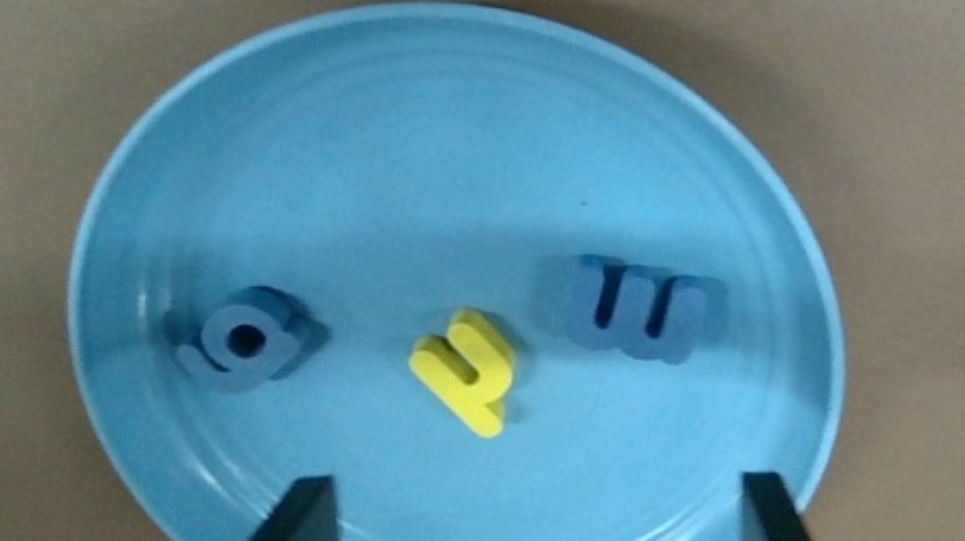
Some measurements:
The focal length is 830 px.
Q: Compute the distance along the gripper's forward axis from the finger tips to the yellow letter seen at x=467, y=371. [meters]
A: 0.066 meters from the fingertips.
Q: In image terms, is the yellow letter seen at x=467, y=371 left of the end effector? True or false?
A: True.
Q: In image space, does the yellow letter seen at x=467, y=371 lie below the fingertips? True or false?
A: False.
